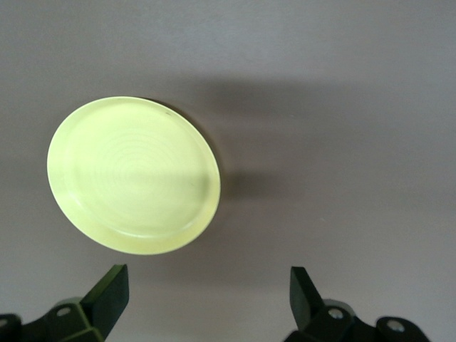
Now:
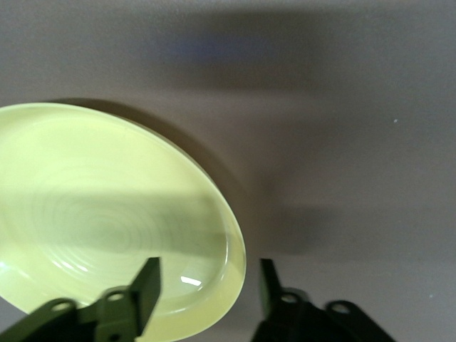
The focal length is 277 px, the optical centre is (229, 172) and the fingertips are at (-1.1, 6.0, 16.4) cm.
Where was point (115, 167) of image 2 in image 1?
[152, 135]
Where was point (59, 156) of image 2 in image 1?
[123, 126]
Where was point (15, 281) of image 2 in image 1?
[72, 207]
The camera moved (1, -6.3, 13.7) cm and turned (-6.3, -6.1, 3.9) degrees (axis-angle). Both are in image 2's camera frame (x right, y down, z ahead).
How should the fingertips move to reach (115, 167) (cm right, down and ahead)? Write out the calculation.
Match in image 1: (152, 135)
Lens distortion: small
Without the rotation = (152, 135) rotated by (6.3, 6.1, -3.9) degrees = (178, 109)
Disparity in x = 178 - 115 = 63 px
Pixels from centre = 178 - 229 = -51 px
Depth = (focal length * move right - pixels from centre * move ahead) / disparity = (277 * 1 - (-51) * 13.7) / 63 = (277 - (-698.7)) / 63 = 975.7 / 63 = 15.5 cm
Right of the camera = (x - centre x) * depth / focal length = (115 - 229) * 15.5 / 277 = -6.4 cm
Down from the camera = (y - centre y) * depth / focal length = (167 - 172) * 15.5 / 277 = -0.3 cm
From the fingertips = (right, down, depth) - fingertips = (-6.4, -0.3, 15.5) - (-1.1, 6.0, 16.4) = (-5.3, -6.3, -0.9) cm
Is that point where the fingertips would close? no
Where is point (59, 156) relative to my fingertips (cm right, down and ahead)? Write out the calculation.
Match in image 1: (123, 126)
Lens distortion: small
Without the rotation = (123, 126) rotated by (6.3, 6.1, -3.9) degrees = (150, 103)
Disparity in x = 150 - 59 = 91 px
Pixels from centre = 150 - 229 = -79 px
Depth = (focal length * move right - pixels from centre * move ahead) / disparity = (277 * 1 - (-79) * 13.7) / 91 = (277 - (-1082.3)) / 91 = 1359.3 / 91 = 14.9 cm
Right of the camera ~ -9.3 cm
Down from the camera ~ -0.9 cm
From the fingertips = (right, down, depth) - fingertips = (-9.3, -0.9, 14.9) - (-1.1, 6.0, 16.4) = (-8.2, -6.9, -1.5) cm
Is that point where the fingertips would close? no
